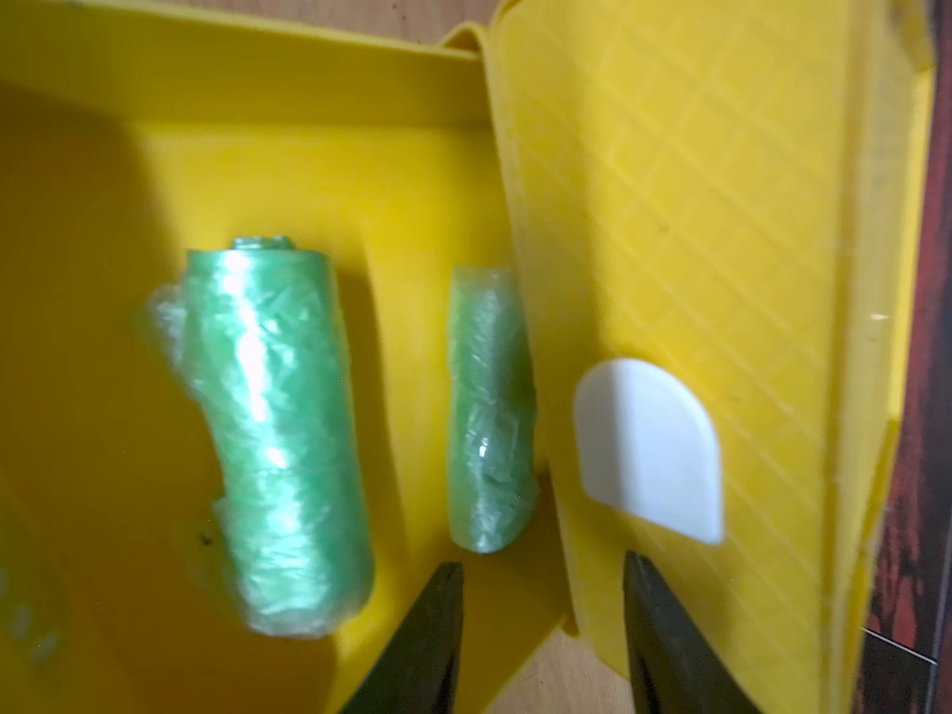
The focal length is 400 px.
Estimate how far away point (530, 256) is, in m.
0.107
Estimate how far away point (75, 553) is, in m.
0.106
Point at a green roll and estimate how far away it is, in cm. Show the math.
Pixel: (493, 489)
Edges: (492, 270), (492, 551)
Apparent size = 551 - 270 = 281 px
Physical size ≈ 10.8 cm
Depth = focal length × physical size / apparent size = 400 × 10.8 / 281 = 15.4 cm
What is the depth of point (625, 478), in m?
0.097
